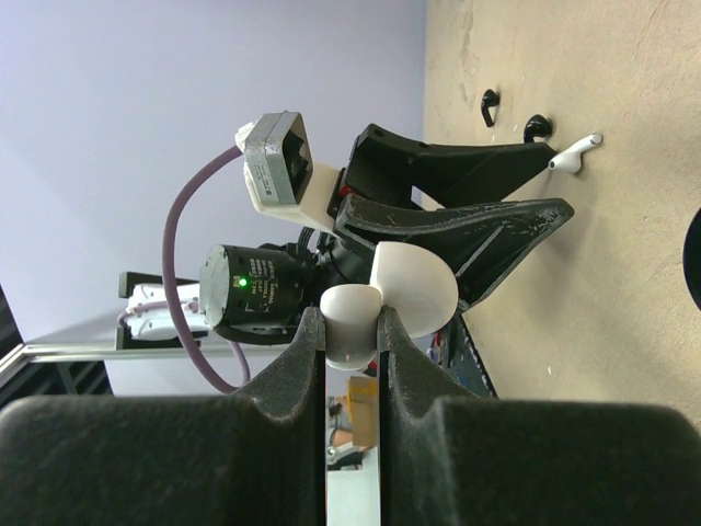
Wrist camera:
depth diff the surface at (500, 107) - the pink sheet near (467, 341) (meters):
no pink sheet in this image
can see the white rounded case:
Y
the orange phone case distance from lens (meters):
not in this picture
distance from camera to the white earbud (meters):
0.237
